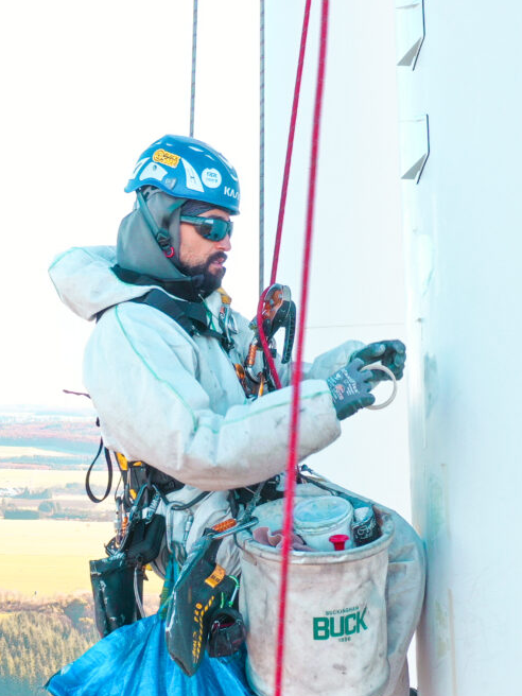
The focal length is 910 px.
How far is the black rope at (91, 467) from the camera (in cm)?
268.4
